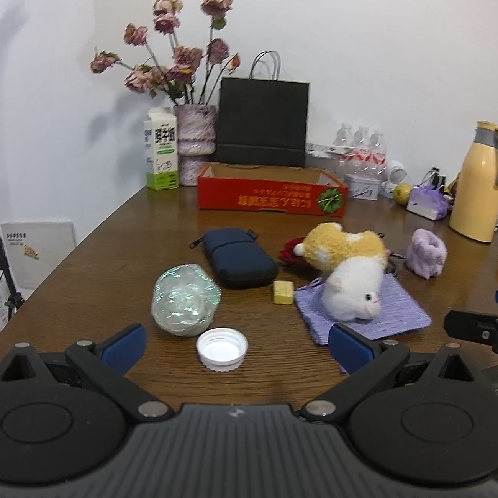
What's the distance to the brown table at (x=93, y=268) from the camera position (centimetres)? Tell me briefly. About 36.5 centimeters.
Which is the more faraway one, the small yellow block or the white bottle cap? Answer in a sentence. The small yellow block is deeper.
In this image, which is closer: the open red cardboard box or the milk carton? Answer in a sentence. The open red cardboard box is closer to the camera.
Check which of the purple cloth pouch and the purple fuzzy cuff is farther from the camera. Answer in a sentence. I'd go with the purple fuzzy cuff.
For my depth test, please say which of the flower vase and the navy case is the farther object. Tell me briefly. Looks like the flower vase.
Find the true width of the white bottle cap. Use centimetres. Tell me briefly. Probably around 4.2 centimeters.
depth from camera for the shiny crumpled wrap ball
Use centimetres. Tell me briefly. Estimated at 23.2 centimeters.
